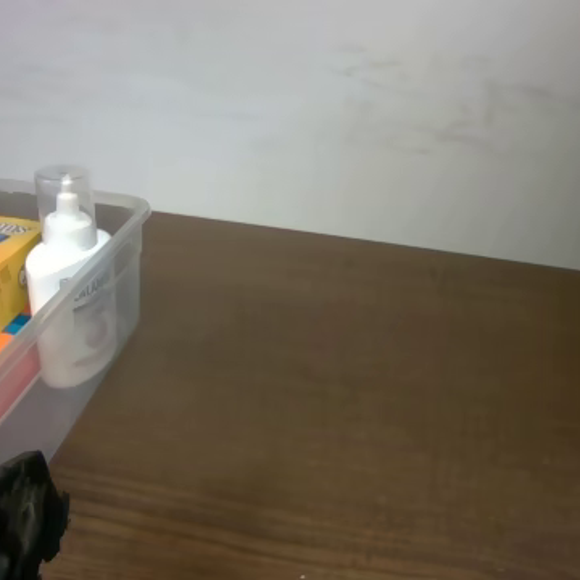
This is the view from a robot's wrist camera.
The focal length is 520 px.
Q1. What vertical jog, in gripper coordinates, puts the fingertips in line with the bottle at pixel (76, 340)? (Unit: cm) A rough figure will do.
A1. The up/down move of the end effector in its own frame that lines it up with the bottle at pixel (76, 340) is 8 cm down.

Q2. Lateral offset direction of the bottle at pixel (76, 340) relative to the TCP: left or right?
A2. left

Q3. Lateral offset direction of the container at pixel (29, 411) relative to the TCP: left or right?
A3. left

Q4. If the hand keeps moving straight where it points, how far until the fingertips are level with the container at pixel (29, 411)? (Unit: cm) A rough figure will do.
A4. Approx. 14 cm.

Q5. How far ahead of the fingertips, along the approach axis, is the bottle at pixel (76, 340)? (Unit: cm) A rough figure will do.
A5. 19 cm more.

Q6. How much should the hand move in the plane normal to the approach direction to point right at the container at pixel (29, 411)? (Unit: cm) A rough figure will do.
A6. It's 14 cm to the left and 10 cm down in the gripper's frame.

